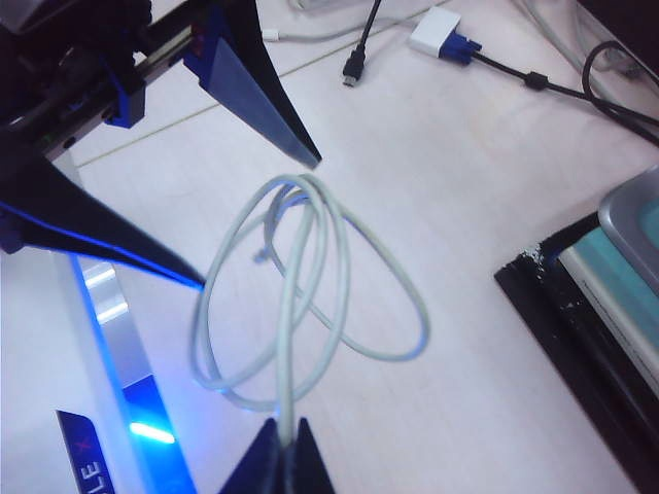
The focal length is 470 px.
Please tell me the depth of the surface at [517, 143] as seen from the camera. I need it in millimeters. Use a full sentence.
The range from the camera to the surface at [517, 143] is 502 mm.

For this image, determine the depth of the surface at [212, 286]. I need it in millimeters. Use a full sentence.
Relative to the camera, the surface at [212, 286] sits at a depth of 449 mm.

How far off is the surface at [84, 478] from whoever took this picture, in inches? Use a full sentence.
The surface at [84, 478] sits 15.6 in from the camera.

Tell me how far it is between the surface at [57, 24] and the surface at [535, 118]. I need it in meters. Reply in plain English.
Straight-line distance, the surface at [57, 24] to the surface at [535, 118]: 0.471 m.

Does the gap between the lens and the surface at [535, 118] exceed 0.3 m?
Yes

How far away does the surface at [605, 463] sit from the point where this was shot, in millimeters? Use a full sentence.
The surface at [605, 463] has a depth from the camera of 384 mm.

